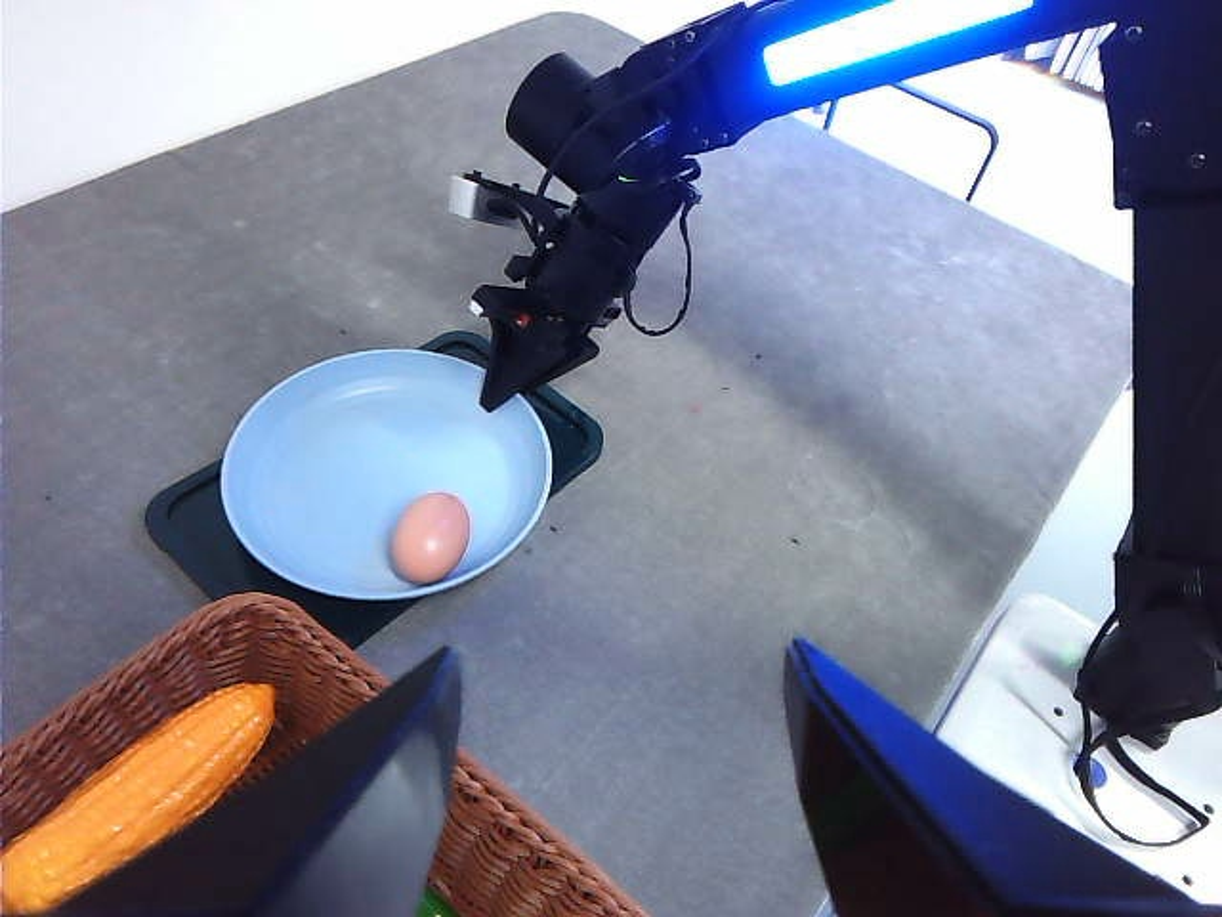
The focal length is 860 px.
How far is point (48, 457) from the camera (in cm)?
56.3
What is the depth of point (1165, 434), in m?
0.414
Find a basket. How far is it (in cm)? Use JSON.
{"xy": [503, 864], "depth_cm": 40.4}
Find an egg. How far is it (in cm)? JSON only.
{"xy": [430, 535], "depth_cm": 53.0}
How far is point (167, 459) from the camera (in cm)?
57.7
